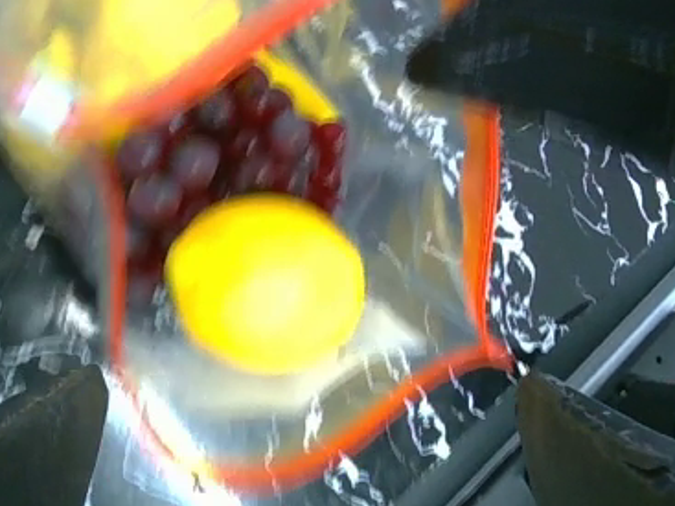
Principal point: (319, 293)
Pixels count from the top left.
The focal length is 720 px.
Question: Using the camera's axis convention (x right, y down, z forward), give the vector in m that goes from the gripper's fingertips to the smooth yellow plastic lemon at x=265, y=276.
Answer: (-0.018, -0.025, 0.114)

